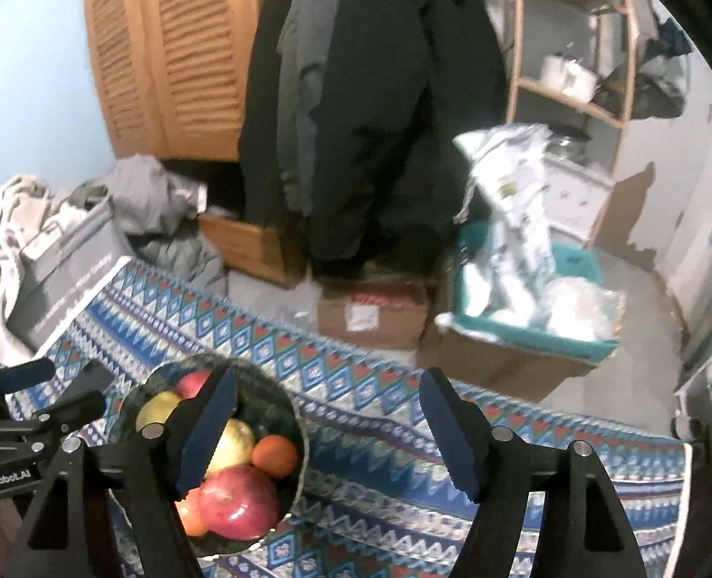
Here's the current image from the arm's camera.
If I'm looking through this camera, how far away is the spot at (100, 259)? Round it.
~0.45 m.
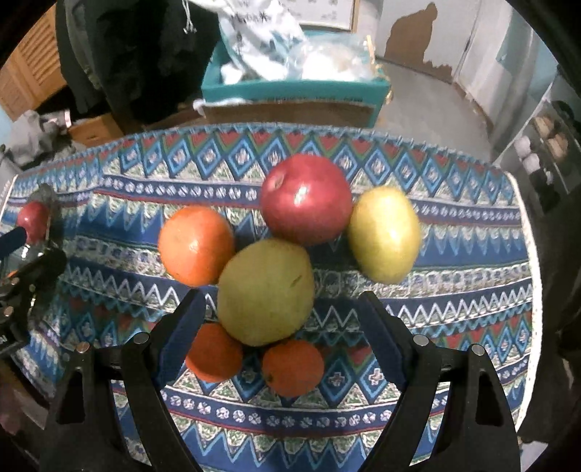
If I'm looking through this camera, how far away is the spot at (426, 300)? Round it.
~0.18 m.
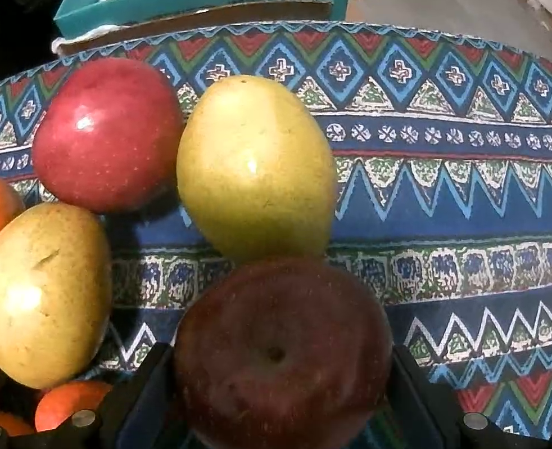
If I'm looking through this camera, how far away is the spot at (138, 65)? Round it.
~0.13 m.
